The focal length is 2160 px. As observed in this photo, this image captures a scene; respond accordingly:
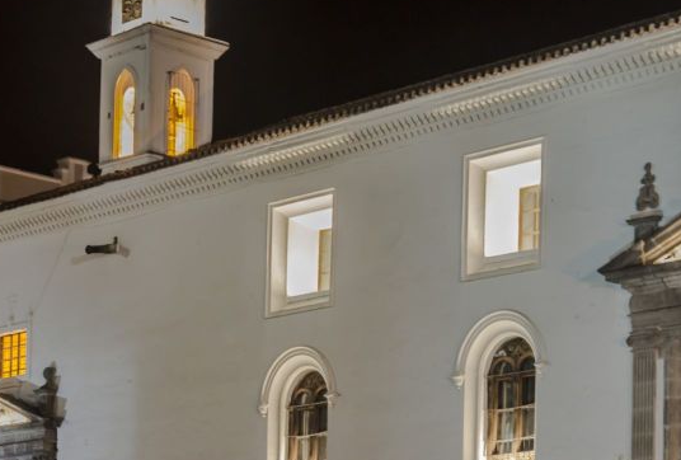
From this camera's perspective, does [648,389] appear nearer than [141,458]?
Yes

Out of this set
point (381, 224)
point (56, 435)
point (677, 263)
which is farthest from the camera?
point (56, 435)

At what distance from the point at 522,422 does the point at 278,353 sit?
4.91 meters

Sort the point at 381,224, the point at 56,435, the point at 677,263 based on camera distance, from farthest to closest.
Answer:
the point at 56,435
the point at 381,224
the point at 677,263

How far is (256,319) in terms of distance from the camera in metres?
32.3

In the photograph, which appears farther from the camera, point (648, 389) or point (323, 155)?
point (323, 155)

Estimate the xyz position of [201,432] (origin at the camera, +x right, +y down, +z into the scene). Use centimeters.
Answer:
(-212, 309, 3288)

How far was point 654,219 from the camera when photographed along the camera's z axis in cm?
2618

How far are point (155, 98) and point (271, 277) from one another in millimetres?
7923

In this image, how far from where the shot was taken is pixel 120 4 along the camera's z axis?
131 feet

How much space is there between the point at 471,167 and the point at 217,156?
5.25m

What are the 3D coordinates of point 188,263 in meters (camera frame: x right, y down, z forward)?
(-2.38, 0.53, 33.72)

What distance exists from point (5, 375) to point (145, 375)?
397 centimetres

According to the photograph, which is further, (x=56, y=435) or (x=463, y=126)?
(x=56, y=435)

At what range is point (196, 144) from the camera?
39717mm

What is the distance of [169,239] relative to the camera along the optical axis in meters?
34.1

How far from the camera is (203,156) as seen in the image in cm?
3314

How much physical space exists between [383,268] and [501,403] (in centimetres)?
289

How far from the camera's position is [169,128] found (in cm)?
3920

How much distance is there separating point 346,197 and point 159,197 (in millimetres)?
4525

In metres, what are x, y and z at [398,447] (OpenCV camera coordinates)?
(0.79, 2.97, 29.46)

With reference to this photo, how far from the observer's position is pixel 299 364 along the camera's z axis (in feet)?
104

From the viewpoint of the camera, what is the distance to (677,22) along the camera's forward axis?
25.8 metres
